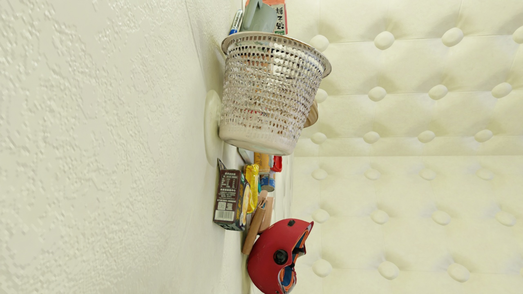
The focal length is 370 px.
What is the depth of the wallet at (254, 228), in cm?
99.8
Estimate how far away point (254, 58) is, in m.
0.978
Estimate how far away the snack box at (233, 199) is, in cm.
75.6
